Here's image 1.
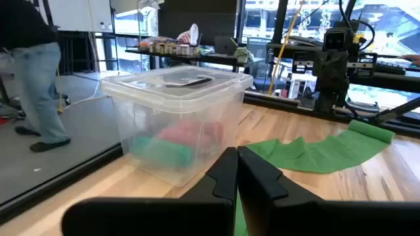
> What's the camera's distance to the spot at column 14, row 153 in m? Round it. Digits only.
1.8
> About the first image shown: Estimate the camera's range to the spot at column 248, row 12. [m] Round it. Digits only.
3.2
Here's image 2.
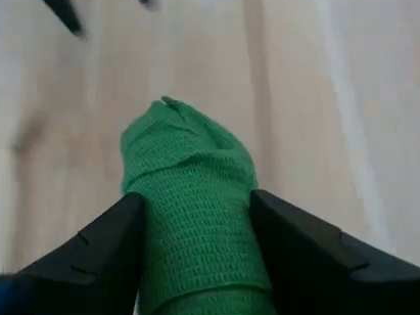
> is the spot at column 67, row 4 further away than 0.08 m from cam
yes
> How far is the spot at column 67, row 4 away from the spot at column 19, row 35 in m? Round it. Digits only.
0.1
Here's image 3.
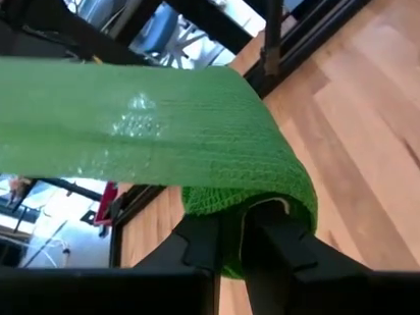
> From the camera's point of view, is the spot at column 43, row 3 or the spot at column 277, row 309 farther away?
spot at column 43, row 3
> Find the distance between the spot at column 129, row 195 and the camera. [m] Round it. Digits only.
0.8
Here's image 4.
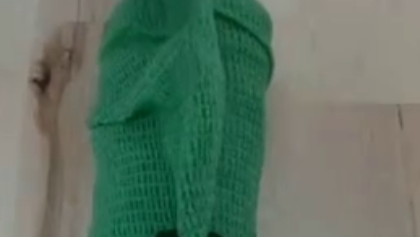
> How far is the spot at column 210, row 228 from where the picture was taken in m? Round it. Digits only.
0.1
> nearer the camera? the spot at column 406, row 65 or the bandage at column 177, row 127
bandage at column 177, row 127
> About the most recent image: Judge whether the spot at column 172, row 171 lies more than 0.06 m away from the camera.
yes
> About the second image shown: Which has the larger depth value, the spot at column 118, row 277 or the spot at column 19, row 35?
spot at column 19, row 35
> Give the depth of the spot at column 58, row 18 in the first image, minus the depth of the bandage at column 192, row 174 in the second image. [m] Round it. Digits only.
3.5
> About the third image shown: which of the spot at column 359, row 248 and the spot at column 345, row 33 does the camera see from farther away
spot at column 345, row 33
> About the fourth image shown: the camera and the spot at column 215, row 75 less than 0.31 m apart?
yes
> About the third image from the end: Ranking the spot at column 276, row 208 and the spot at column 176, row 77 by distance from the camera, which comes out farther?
spot at column 176, row 77
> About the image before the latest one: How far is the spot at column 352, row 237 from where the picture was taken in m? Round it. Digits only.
0.4
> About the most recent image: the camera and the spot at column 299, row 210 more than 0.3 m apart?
no
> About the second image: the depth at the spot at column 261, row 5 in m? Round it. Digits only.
0.2
